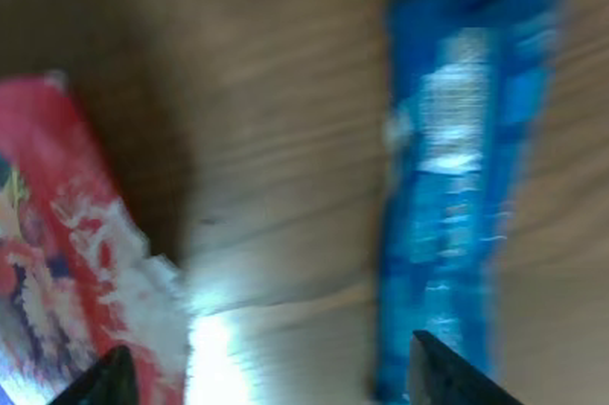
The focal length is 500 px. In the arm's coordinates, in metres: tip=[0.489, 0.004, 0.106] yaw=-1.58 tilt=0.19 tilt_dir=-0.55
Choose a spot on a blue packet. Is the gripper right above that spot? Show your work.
Blue packet: pixel (471, 34)
Where the gripper would land: (233, 209)
Offset right in the picture ≈ 0.080 m
Offset up in the picture ≈ 0.069 m
Picture right, in the arm's axes = (cos(yaw), sin(yaw)) = (cos(-1.58), sin(-1.58)) = (-0.009, -1.000)
Picture up, in the arm's axes = (-sin(yaw), cos(yaw)) = (1.000, -0.009)
Move = offset right × picture right + offset up × picture up = 0.080 × (-0.009, -1.000) + 0.069 × (1.000, -0.009) = (0.068, -0.081) m
Goal = tip + move = (0.489, 0.004) + (0.068, -0.081) = (0.557, -0.077) m
Length of the move = √(0.068² + (-0.081)²) = 0.106 m
Lined up (within 0.02 m)? 0.106 ≥ 0.02, so no
